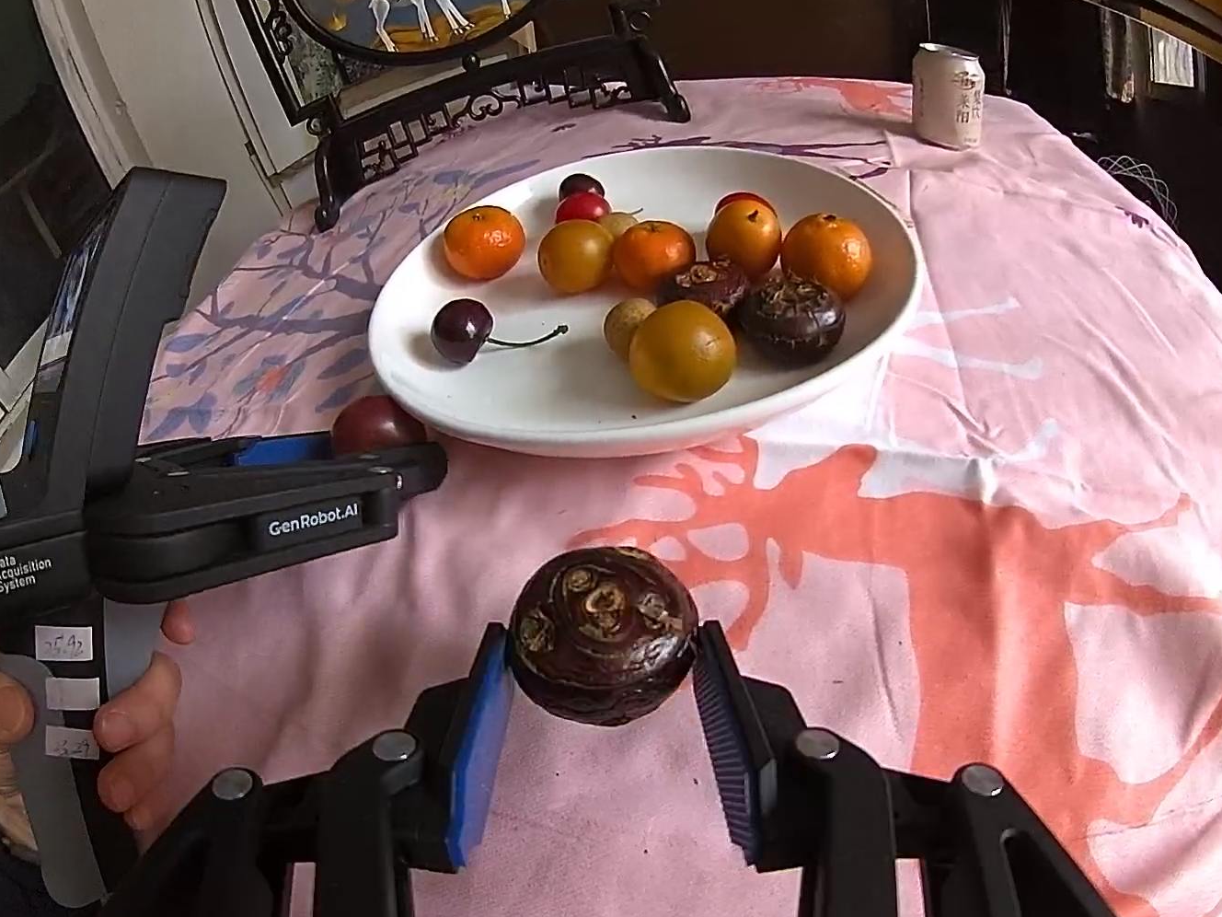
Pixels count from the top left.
Of the pale drink can and the brown bulb, the one sitting further away is the pale drink can.
Edge to edge, the brown bulb spans 1.5 inches.
The camera is separated from the white plate by 8.7 inches.
The tabletop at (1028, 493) lies at roughly 6.1 inches from the camera.
